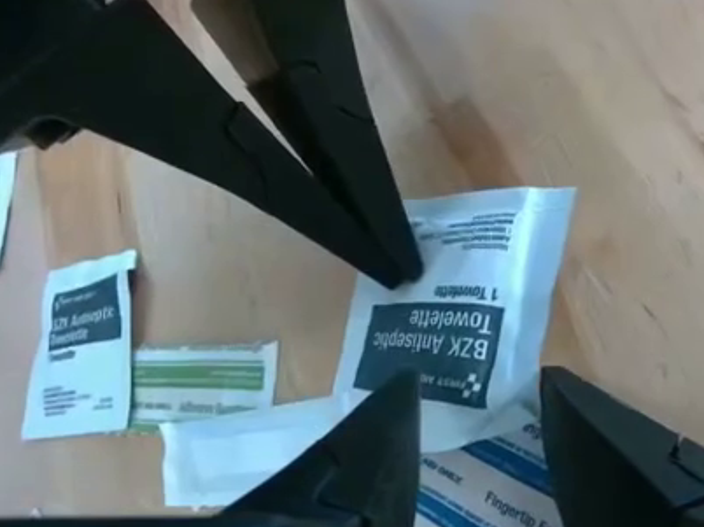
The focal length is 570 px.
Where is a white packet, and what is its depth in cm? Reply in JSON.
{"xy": [77, 401], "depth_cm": 17.0}
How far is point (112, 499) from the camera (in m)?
0.154
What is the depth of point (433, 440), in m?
0.118
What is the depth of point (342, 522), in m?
0.053
